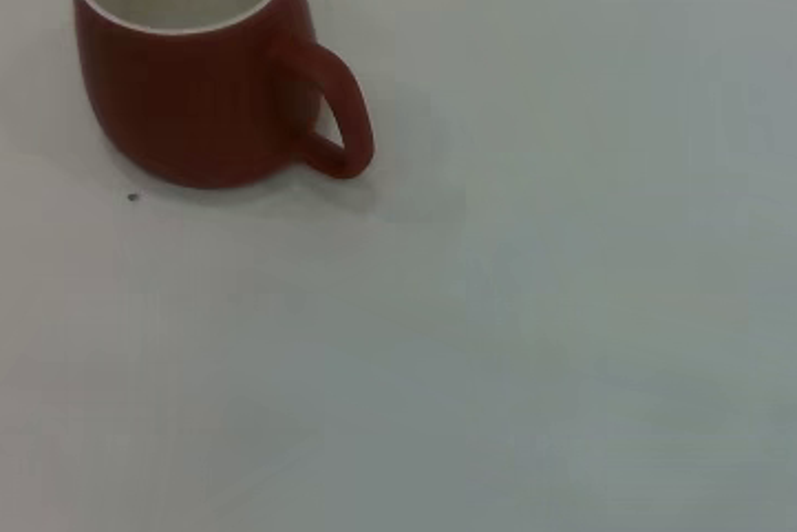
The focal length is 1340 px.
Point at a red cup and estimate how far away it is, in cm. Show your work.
Location: (190, 56)
Edge pixels: (81, 73), (313, 27)
Size in the image = sqrt((313 - 81)**2 + (73 - 27)**2) = 237 px
Real size ~ 9.3 cm
Distance from the camera = focal length * real size / size in the image = 1340 * 9.3 / 237 = 52.6 cm
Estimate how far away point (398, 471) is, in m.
0.523
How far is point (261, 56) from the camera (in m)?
0.528
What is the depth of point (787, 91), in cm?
64.3
